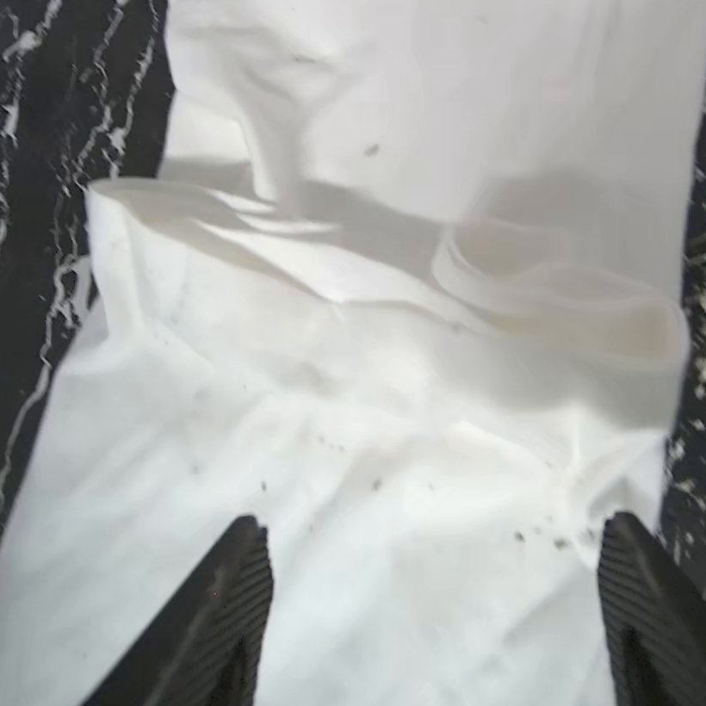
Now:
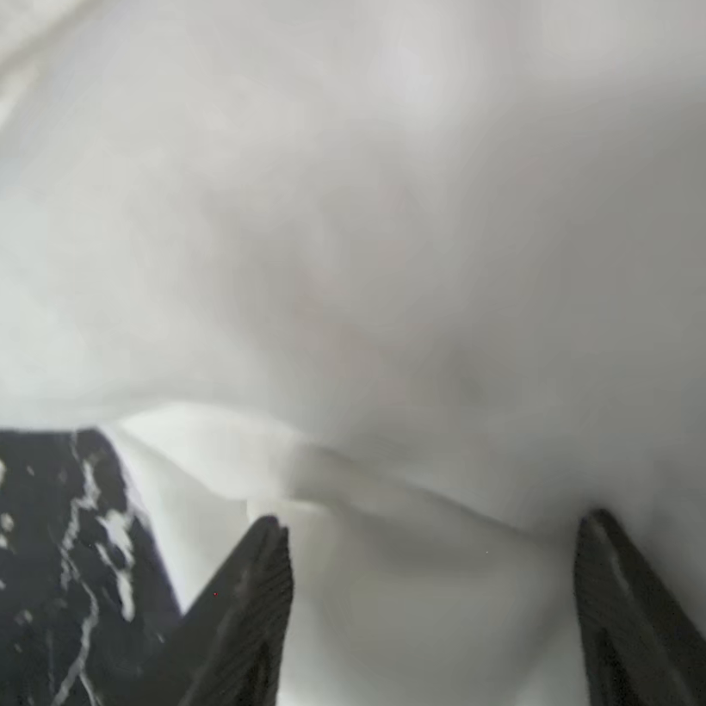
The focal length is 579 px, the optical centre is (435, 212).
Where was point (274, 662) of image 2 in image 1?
on the gripper
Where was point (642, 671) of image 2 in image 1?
on the gripper
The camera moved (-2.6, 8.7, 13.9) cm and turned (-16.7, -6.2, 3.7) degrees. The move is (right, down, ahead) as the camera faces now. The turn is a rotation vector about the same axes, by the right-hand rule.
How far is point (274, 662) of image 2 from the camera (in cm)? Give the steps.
Match in image 1: it moves with the camera, so can't triangulate
Depth by eye ≈ 6.6 cm
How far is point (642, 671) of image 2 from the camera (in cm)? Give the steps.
Match in image 1: it moves with the camera, so can't triangulate
Depth by eye ≈ 6.8 cm
